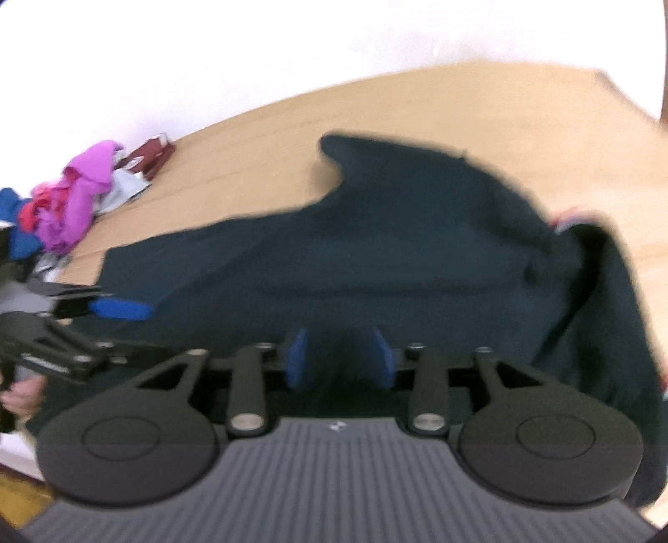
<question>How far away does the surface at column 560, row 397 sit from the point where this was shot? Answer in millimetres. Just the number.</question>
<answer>62</answer>
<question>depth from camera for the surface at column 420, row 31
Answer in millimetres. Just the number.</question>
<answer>511</answer>
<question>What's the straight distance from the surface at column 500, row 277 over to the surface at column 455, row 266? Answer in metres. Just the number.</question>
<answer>0.039</answer>
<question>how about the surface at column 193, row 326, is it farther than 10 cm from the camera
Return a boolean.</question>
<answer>True</answer>
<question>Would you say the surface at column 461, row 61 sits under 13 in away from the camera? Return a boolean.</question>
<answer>False</answer>
